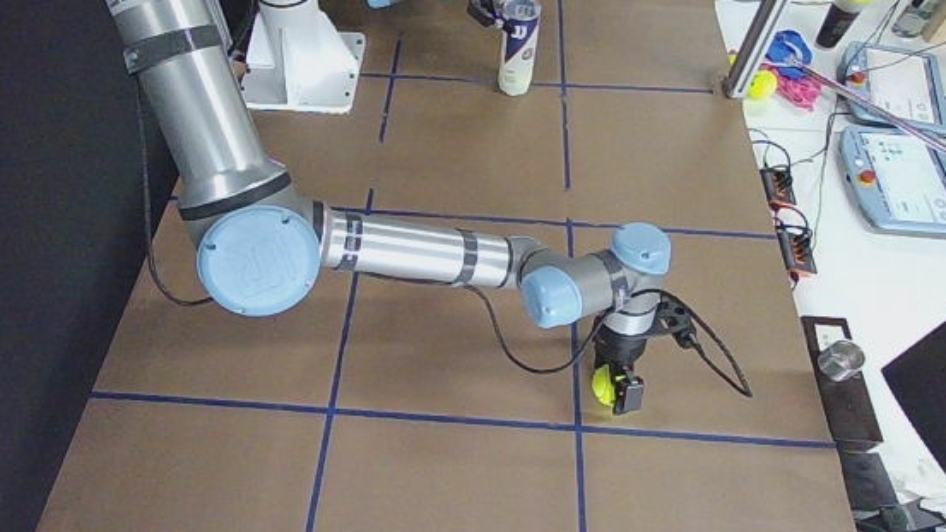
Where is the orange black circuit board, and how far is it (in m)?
(777, 180), 1.381 m
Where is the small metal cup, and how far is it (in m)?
(842, 360), 1.085 m
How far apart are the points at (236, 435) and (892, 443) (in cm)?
110.5
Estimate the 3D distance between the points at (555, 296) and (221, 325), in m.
0.633
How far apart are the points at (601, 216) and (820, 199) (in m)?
0.542
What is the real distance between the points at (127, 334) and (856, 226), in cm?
147.3
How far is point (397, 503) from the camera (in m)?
0.941
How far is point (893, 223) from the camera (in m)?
1.331
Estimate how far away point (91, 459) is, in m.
0.979
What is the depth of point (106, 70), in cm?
115.7
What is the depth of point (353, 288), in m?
1.154
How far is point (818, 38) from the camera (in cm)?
171.0
